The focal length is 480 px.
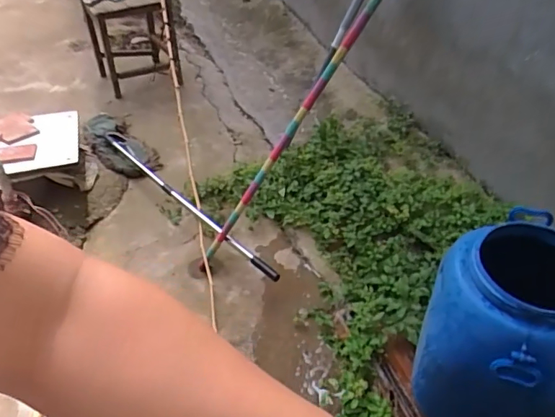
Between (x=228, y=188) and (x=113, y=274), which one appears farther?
(x=228, y=188)

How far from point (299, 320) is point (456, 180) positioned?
824mm

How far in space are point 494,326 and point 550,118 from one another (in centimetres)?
90.2

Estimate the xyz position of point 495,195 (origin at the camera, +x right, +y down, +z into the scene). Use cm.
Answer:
(80.8, -4.7, 178.2)

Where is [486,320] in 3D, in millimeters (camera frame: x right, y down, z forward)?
(406, 218, 936)

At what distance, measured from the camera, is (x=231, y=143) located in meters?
2.24

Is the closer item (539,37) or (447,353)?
(447,353)

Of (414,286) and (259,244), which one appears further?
(259,244)

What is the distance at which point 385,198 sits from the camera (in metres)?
1.76

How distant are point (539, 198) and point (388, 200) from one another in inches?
19.45

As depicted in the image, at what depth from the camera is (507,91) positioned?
165.1 cm

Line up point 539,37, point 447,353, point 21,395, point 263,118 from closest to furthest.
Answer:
point 21,395 → point 447,353 → point 539,37 → point 263,118

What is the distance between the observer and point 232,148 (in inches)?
86.81

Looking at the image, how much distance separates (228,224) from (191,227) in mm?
307

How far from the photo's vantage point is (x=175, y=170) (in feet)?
6.54

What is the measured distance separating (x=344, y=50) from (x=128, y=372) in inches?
45.62

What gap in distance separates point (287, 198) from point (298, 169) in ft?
0.45

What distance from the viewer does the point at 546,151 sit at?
157.1cm

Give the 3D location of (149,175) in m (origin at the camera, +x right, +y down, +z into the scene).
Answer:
(-0.517, -0.133, 1.945)

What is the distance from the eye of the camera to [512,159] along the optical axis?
5.625ft

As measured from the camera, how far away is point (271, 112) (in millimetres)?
2367

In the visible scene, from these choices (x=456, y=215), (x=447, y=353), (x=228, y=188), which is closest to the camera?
(x=447, y=353)

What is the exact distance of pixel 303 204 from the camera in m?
1.85
